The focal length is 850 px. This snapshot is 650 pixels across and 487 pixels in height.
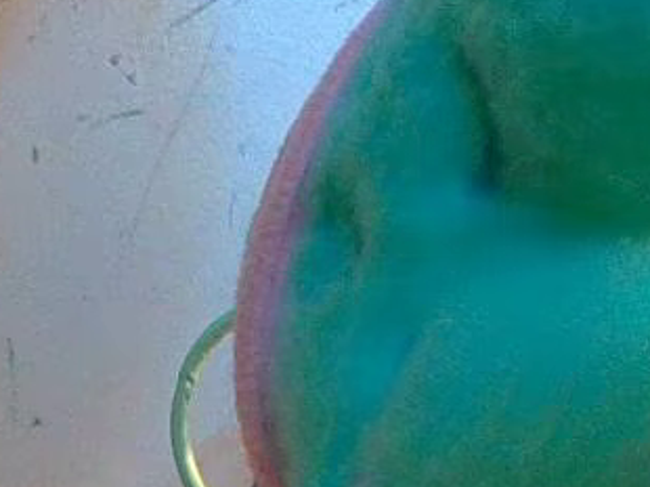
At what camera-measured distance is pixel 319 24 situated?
15.8cm

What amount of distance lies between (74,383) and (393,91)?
0.12 m

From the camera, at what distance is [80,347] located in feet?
0.54

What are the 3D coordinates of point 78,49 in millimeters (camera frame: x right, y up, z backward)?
(-46, 36, -163)

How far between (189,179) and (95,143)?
0.02m

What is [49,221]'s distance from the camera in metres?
0.17

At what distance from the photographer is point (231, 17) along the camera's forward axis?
16.0cm

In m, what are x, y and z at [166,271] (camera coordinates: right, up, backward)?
(-0.030, -0.006, -0.163)

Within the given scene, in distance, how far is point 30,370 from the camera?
16.7cm

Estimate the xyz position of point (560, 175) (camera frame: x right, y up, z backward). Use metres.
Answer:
(0.016, 0.005, -0.057)

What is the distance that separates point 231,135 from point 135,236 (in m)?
0.03

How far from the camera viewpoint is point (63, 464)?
16.8 centimetres

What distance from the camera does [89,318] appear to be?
0.17 m

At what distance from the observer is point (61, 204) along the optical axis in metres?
0.17

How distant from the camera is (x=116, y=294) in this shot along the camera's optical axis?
165mm
